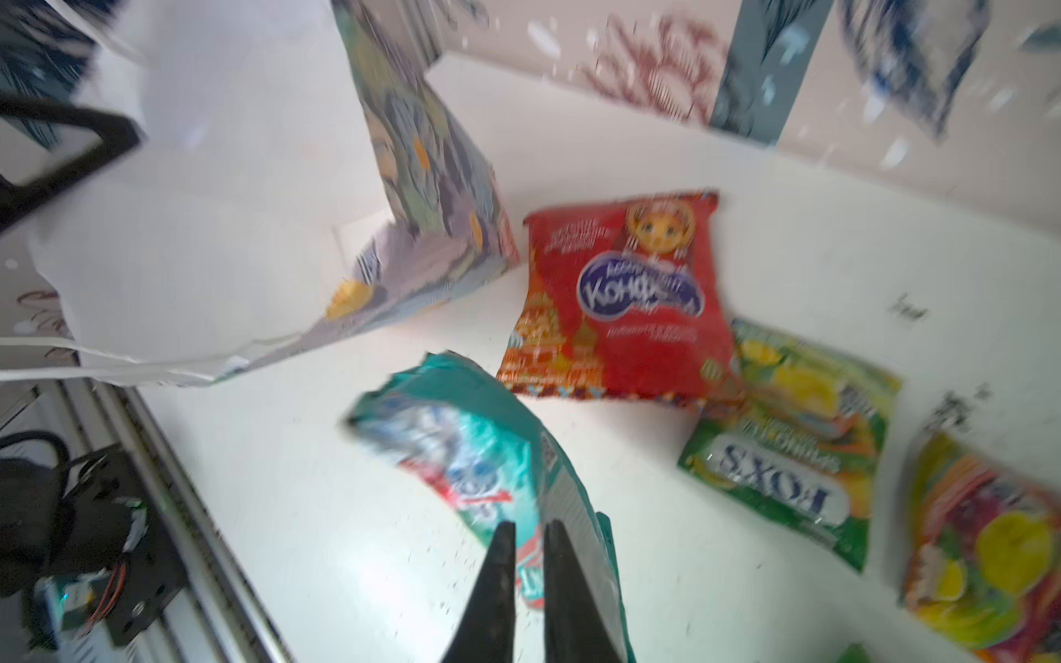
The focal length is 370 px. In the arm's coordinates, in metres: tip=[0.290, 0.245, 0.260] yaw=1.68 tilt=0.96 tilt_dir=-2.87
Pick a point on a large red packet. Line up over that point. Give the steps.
Large red packet: at (620, 327)
Spot straight below the gripper: (595, 536)
Offset right in the picture ≈ 0.039 m
Offset up in the picture ≈ 0.159 m
Picture right, in the arm's axes = (cos(yaw), sin(yaw)) = (cos(1.68), sin(1.68)) = (-0.109, 0.994)
Picture up, in the arm's axes = (-sin(yaw), cos(yaw)) = (-0.994, -0.109)
Move = offset right * picture right + offset up * picture up = 0.039 * (-0.109, 0.994) + 0.159 * (-0.994, -0.109) = (-0.162, 0.021) m
New position = tip + move = (0.290, 0.245) + (-0.162, 0.021) = (0.128, 0.266) m
Length of the move = sqrt((-0.162)^2 + 0.021^2) = 0.163 m
Lined up already (within 0.02 m)? 0.163 >= 0.02, so no
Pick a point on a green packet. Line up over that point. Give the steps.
Green packet: at (790, 452)
Spot straight below the gripper: (595, 536)
Offset right in the picture ≈ 0.158 m
Offset up in the picture ≈ 0.056 m
Picture right, in the arm's axes = (cos(yaw), sin(yaw)) = (cos(1.68), sin(1.68)) = (-0.109, 0.994)
Picture up, in the arm's axes = (-sin(yaw), cos(yaw)) = (-0.994, -0.109)
Move = offset right * picture right + offset up * picture up = 0.158 * (-0.109, 0.994) + 0.056 * (-0.994, -0.109) = (-0.073, 0.151) m
New position = tip + move = (0.290, 0.245) + (-0.073, 0.151) = (0.217, 0.396) m
Length of the move = sqrt((-0.073)^2 + 0.151^2) = 0.168 m
Lined up already (within 0.02 m)? 0.168 >= 0.02, so no
